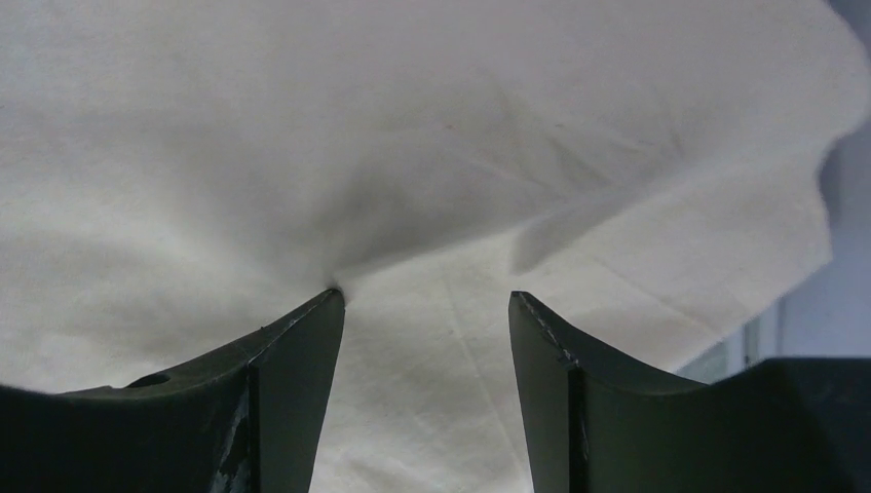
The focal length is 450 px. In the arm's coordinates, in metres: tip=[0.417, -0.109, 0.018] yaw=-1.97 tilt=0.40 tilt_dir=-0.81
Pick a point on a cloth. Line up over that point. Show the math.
Cloth: at (443, 153)
Going straight down, the gripper lands at: (422, 282)
Gap right in the image ≈ 0.007 m
Gap up in the image ≈ 0.047 m
Image right, in the arm's axes = (cos(yaw), sin(yaw)) = (cos(-1.97), sin(-1.97)) = (-0.389, -0.921)
Image up, in the arm's axes = (-sin(yaw), cos(yaw)) = (0.921, -0.389)
Move = gap right · image right + gap up · image up = 0.007 · (-0.389, -0.921) + 0.047 · (0.921, -0.389) = (0.041, -0.025) m
Goal = tip + move = (0.417, -0.109) + (0.041, -0.025) = (0.458, -0.134) m
Distance to move = √(0.041² + (-0.025)²) = 0.048 m
Lined up before moving (within 0.02 m)? 0.048 ≥ 0.02, so no
